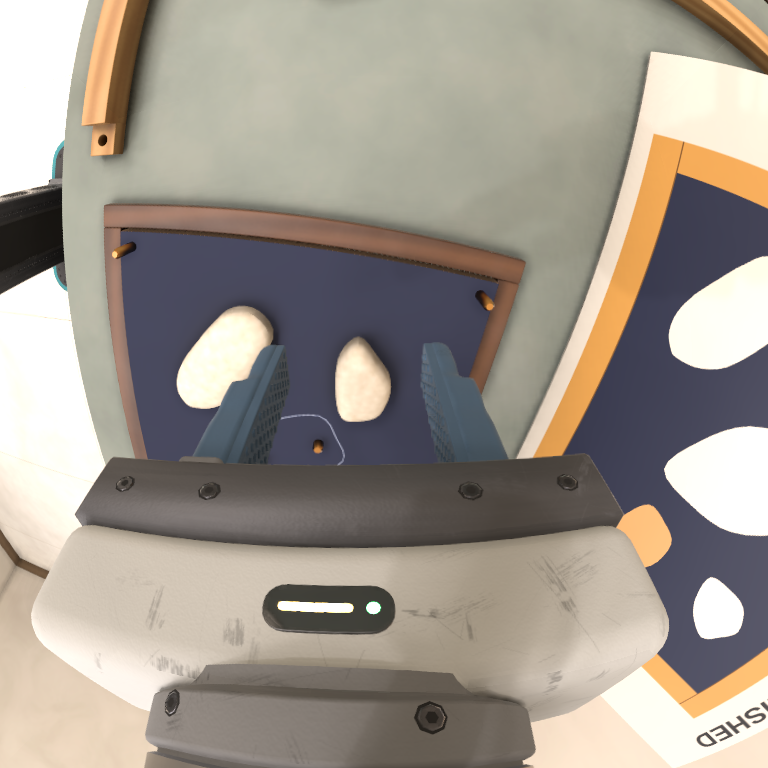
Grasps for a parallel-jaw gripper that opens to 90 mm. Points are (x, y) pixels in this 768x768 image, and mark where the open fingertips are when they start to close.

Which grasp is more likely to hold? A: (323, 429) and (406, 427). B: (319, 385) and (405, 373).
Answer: B

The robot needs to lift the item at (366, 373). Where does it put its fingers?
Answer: [[318, 378], [408, 376]]

